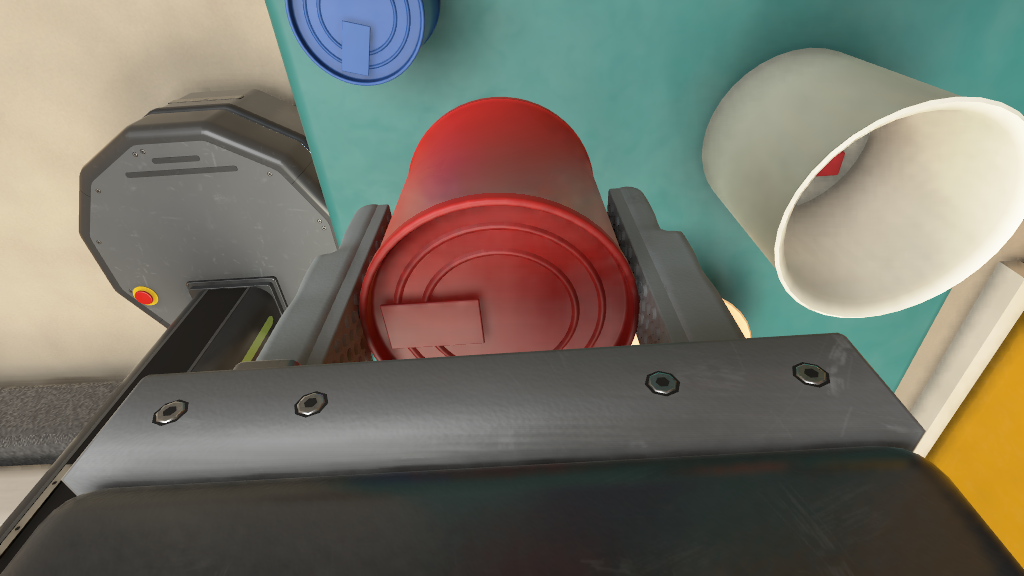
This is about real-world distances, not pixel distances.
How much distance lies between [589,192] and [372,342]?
0.067 m

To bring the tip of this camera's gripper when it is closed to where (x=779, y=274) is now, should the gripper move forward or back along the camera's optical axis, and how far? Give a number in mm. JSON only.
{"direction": "forward", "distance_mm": 114}

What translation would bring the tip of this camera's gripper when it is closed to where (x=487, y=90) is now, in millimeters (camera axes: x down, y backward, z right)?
(-114, -181, -13)

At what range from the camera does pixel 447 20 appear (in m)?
0.319

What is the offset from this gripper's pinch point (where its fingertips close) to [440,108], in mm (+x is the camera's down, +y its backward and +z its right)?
(-104, -188, -46)

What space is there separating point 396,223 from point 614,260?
5.1cm

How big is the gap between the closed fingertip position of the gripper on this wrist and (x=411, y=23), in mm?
152

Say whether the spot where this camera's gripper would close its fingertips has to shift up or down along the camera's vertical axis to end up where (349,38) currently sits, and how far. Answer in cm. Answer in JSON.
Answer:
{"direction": "up", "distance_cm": 10.6}

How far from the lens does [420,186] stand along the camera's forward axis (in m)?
0.125

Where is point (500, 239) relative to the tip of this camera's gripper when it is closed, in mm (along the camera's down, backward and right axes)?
(10, 50, 1)

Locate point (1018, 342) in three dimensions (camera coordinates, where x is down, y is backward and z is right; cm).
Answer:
(14.6, -135.3, 136.0)

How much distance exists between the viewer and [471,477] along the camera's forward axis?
61 millimetres

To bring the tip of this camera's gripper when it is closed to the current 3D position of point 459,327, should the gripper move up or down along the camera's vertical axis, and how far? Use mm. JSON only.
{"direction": "down", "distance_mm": 31}

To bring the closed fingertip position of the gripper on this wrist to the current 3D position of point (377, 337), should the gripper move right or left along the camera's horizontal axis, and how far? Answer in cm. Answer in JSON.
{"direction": "left", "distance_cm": 3.0}

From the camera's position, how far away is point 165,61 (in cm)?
101.3

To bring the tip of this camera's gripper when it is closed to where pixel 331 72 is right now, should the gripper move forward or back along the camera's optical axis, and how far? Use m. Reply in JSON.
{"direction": "forward", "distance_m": 0.101}

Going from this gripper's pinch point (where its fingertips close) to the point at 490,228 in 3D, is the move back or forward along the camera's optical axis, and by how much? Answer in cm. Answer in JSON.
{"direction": "back", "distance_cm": 5.2}

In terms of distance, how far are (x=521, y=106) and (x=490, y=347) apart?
0.264ft

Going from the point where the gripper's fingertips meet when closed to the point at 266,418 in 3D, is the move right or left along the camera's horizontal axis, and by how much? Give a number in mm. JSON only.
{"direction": "left", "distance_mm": 31}

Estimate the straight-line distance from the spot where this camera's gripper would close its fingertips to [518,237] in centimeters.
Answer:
5.1
